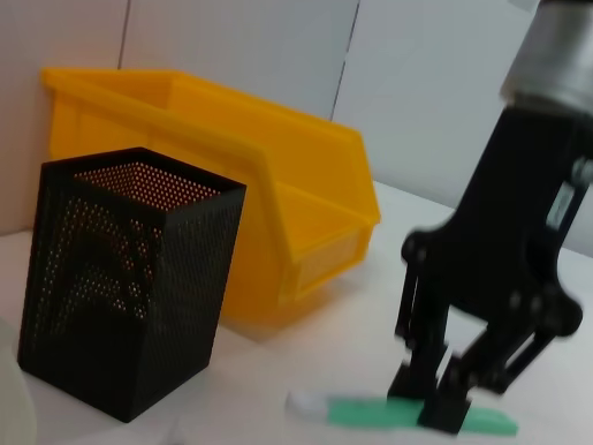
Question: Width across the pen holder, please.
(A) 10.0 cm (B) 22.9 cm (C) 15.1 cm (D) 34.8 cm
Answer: (A)

